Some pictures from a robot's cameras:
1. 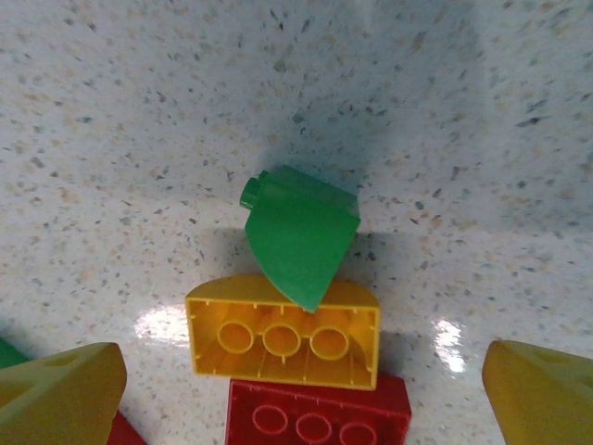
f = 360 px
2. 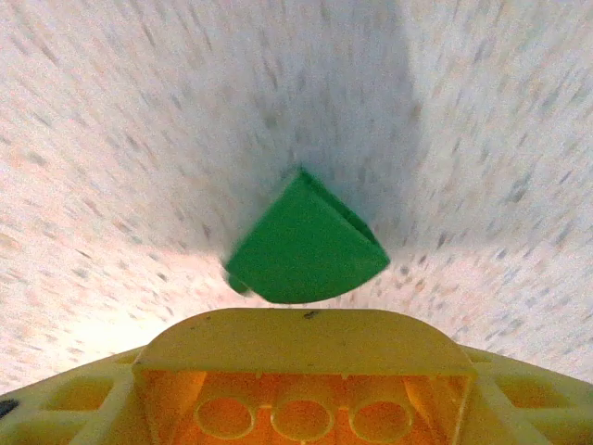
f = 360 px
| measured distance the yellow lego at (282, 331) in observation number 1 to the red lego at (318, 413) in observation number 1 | 3.2cm |
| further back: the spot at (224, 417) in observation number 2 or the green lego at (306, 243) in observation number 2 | The green lego at (306, 243) in observation number 2 |
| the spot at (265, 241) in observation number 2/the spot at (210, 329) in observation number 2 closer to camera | The spot at (210, 329) in observation number 2 |
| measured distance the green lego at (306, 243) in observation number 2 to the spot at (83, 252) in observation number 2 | 8.0cm |
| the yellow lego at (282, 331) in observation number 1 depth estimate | 12.6cm |
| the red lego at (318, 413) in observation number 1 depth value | 12.7cm |
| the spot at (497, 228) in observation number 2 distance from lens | 11.9cm |
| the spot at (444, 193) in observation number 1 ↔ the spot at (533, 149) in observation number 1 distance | 3.0cm |
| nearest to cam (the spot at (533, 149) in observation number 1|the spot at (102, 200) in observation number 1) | The spot at (533, 149) in observation number 1 |
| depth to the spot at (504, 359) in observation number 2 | 7.7cm |
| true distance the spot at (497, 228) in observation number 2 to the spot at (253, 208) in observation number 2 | 8.1cm |
